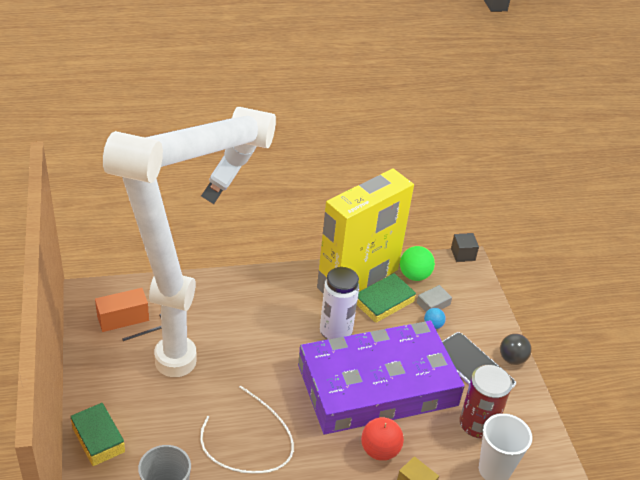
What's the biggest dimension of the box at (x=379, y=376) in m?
I'd say 0.26 metres.
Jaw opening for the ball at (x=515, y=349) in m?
That'd be about 0.05 metres.
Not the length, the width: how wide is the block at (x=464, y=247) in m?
Around 0.05 metres across.
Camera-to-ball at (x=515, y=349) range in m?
The ball at (x=515, y=349) sits about 1.67 metres away.
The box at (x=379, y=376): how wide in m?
Roughly 0.16 metres.
